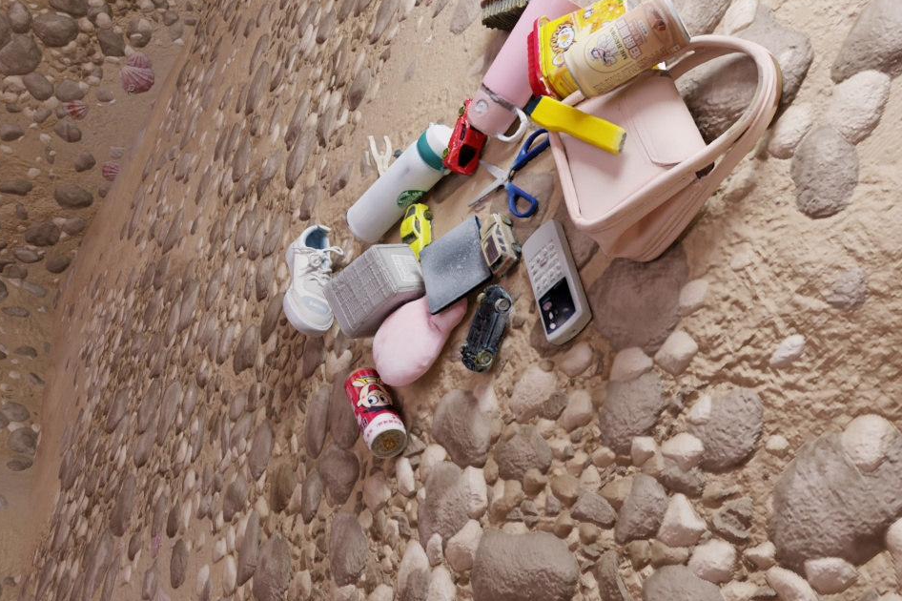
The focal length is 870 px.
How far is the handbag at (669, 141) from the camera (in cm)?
86.9
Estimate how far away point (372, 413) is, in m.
1.14
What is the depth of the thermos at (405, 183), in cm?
128.5
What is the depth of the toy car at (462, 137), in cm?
119.4
